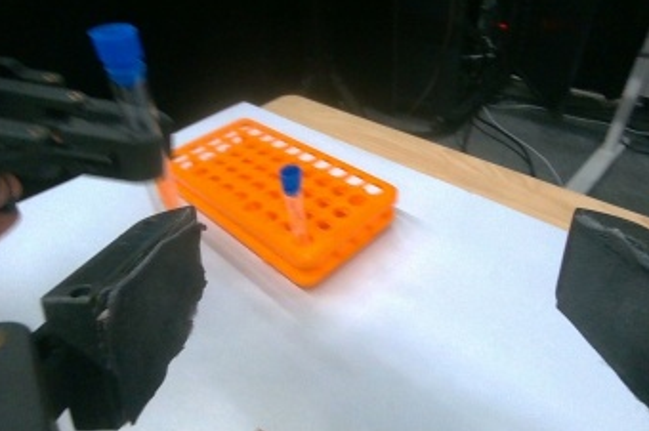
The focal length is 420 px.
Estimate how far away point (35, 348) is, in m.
0.056
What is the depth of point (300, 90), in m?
1.689
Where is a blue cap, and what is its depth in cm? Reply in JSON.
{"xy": [113, 37], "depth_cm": 15.5}
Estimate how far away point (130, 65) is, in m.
0.161
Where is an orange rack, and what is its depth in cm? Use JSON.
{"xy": [226, 164], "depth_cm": 43.9}
